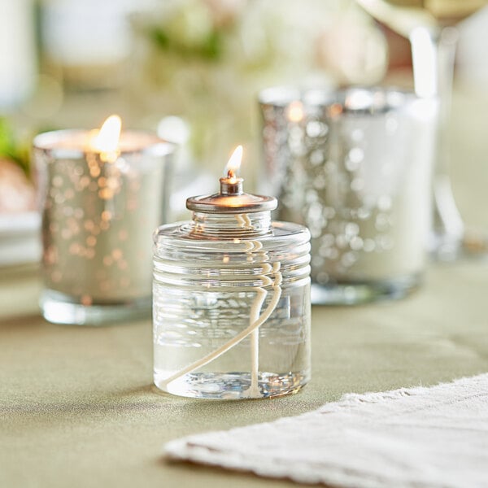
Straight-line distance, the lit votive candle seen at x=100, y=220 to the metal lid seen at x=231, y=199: 105 mm.
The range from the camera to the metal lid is 485 mm.
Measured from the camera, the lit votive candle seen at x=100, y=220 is 577 mm away.
